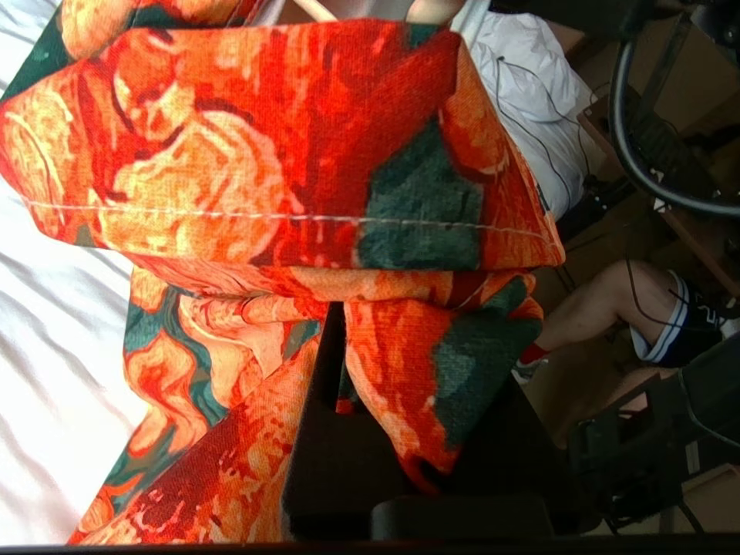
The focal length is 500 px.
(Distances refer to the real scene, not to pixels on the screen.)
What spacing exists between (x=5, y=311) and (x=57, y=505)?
15.3 centimetres

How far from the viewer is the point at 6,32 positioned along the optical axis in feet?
1.635

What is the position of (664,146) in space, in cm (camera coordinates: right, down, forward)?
(63.6, -28.3, 110.1)

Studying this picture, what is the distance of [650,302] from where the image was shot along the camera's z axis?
1.180m

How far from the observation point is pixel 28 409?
343 millimetres

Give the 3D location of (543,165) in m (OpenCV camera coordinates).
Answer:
(0.403, -0.264, 1.187)

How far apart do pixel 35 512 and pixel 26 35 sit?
481mm

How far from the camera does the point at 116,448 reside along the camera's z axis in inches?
14.35

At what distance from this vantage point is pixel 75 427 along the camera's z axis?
13.99 inches

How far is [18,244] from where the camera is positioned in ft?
1.307

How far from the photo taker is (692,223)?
0.952m

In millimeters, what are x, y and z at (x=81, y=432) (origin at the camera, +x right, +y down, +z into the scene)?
(-217, 116, 356)

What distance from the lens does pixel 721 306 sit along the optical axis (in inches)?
44.15

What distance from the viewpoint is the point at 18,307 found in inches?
14.65
